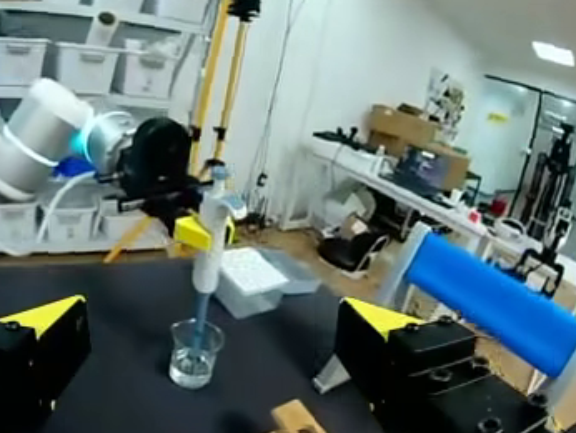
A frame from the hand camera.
> depth from camera for point (120, 125)
(Unit: metres) Use a full sentence.
From where the picture was taken, point (120, 125) is about 0.44 metres away.
> what is distance of point (288, 40) to the camera
(Unit: metres) Use a full sentence.
The picture puts point (288, 40) at a depth of 2.51 metres.
> Tell me whether point (425, 175) is closer to the camera than point (317, 114).
yes
> What's the distance from my viewpoint to point (438, 115) (metres)? Use a full sentence.
Point (438, 115) is at a depth of 4.33 metres.
